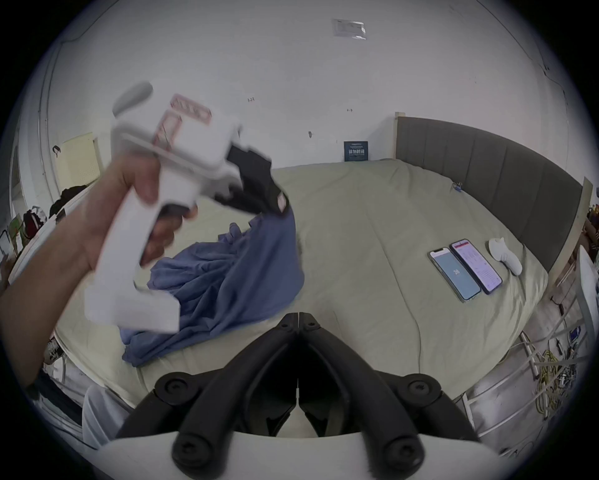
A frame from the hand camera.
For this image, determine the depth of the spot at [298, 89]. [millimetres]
The spot at [298, 89] is at a depth of 830 mm.
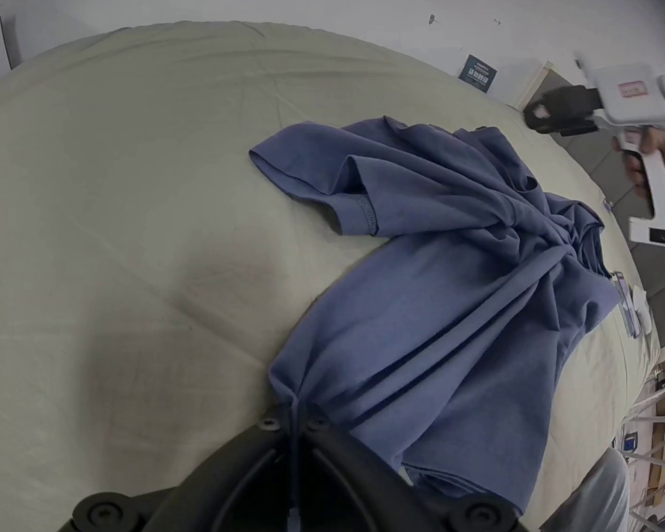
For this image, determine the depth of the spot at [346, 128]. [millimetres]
The spot at [346, 128] is at a depth of 222 mm.
